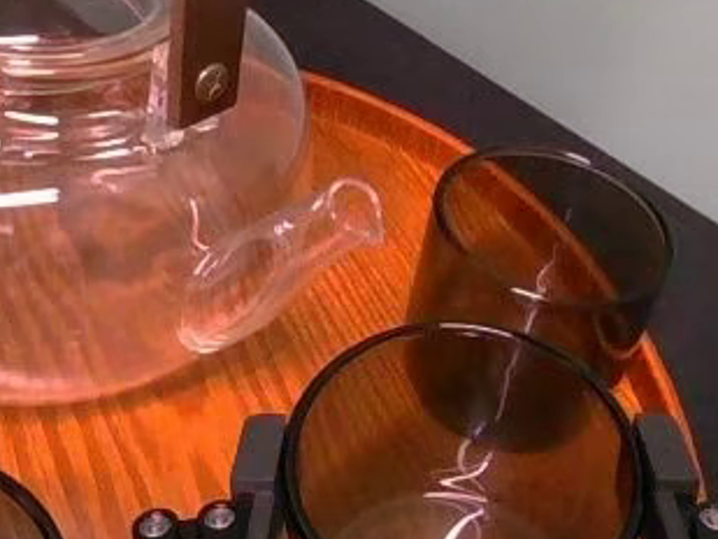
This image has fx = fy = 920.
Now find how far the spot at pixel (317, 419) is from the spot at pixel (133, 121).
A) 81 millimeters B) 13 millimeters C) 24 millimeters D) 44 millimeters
A
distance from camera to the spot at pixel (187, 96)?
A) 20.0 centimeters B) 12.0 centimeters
A
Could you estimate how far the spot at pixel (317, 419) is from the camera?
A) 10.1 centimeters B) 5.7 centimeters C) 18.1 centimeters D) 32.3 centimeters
C
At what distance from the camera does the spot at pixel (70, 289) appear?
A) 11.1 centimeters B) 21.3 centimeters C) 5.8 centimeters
B
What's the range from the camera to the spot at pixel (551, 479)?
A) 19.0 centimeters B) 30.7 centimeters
A
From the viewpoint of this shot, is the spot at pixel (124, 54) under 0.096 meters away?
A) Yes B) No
B
